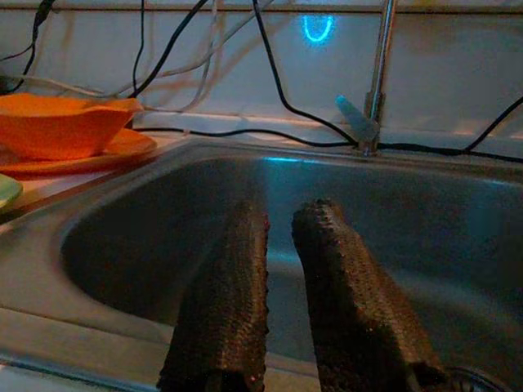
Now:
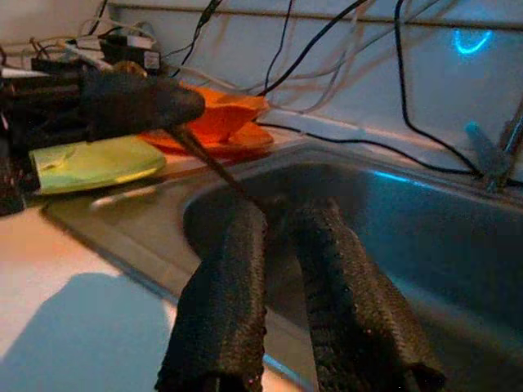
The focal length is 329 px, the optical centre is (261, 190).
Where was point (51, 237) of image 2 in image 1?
out of view
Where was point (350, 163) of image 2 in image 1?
[241, 153]
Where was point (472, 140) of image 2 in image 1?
[343, 112]
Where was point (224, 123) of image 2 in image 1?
[92, 133]
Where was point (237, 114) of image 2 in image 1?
[106, 120]
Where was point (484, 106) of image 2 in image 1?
[346, 82]
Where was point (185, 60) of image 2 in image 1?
[29, 68]
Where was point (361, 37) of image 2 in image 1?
[224, 26]
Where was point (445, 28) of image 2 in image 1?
[299, 13]
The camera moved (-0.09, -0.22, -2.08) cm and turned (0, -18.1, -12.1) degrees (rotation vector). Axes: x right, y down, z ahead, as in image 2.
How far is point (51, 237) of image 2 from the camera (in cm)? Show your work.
Match in image 1: out of view, so can't triangulate
Estimated depth ≈ 18.2 cm
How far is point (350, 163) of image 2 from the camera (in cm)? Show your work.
Match in image 1: (241, 153)
Lens distortion: small
With the camera's turn undone = (241, 153) rotated by (0, 18.1, 12.1) degrees = (355, 159)
Parallax in x = 355 - 350 = 5 px, too small to triangulate
Estimated depth ≈ 42.4 cm
